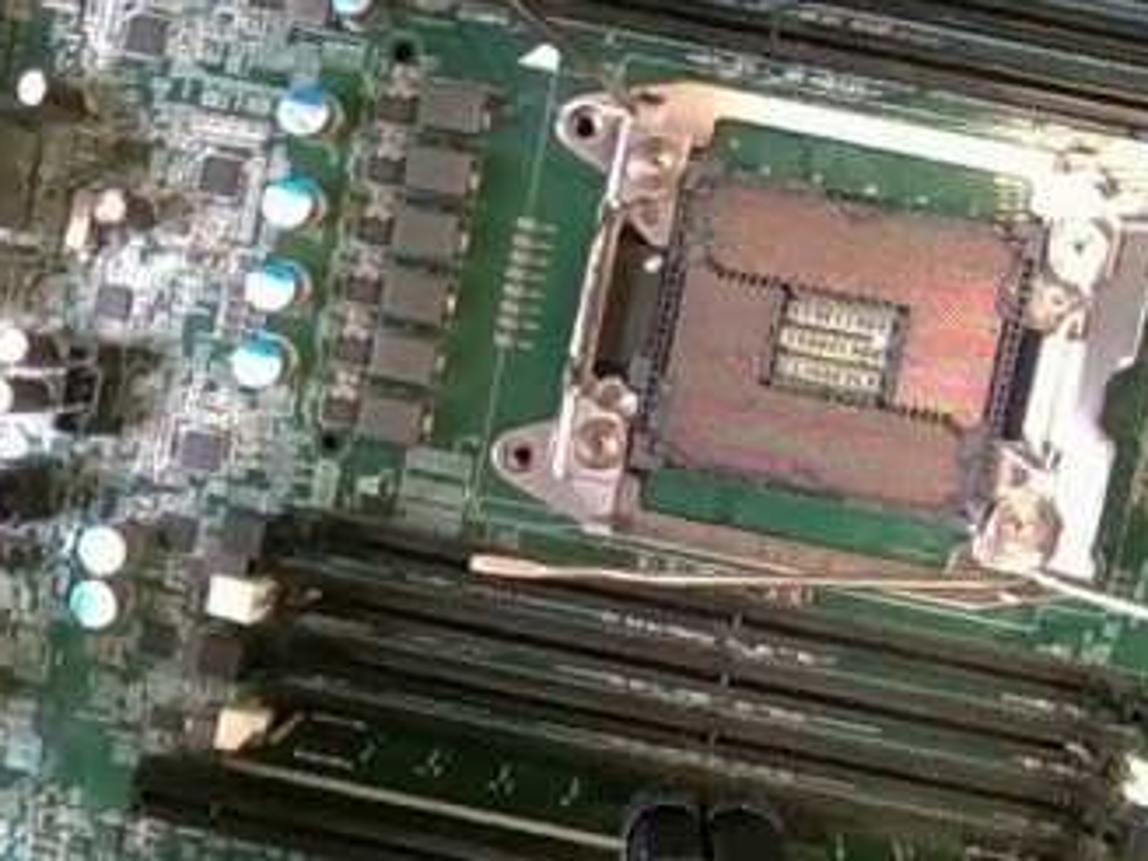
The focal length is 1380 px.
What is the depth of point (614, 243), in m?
0.228
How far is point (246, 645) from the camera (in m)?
0.219
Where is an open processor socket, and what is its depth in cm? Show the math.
Pixel: (834, 344)
Edges: (658, 314), (1013, 378)
Span in pixels = sqrt((1013 - 658)**2 + (378 - 314)**2) = 361 px
Actual span ~ 5.9 cm
Distance = focal length * actual span / span in pixels = 1380 * 5.9 / 361 = 22.6 cm
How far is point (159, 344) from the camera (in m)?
0.235
